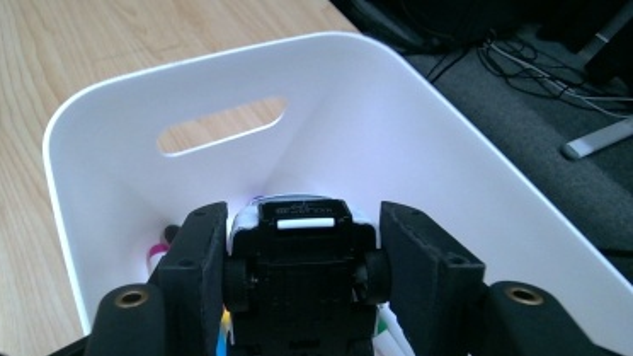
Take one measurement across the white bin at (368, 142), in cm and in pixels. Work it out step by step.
True span ≈ 20.2 cm
Opposite edges: (46, 174), (543, 196)
Apparent span = sqrt((543 - 46)^2 + (196 - 174)^2) = 497 px
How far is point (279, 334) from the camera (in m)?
0.096
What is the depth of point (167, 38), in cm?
41.0
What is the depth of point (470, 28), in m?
1.462
